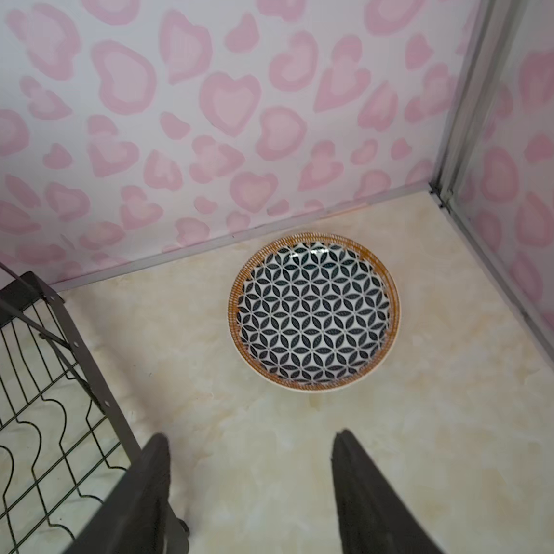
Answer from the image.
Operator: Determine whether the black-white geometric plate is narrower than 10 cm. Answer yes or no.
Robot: no
